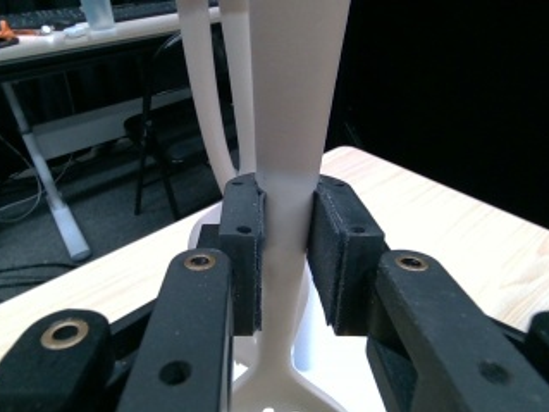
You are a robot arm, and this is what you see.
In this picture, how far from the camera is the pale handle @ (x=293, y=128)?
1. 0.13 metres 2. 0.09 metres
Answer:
2
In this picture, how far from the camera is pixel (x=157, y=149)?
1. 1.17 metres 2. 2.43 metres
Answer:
1
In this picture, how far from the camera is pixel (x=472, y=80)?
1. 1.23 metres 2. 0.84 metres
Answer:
1
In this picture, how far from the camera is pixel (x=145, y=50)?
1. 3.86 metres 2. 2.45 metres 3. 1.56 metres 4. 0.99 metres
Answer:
4
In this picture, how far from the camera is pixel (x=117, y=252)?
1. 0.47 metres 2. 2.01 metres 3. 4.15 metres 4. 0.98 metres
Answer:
1
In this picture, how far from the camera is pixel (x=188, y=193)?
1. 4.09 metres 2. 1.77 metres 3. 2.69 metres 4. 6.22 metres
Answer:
2
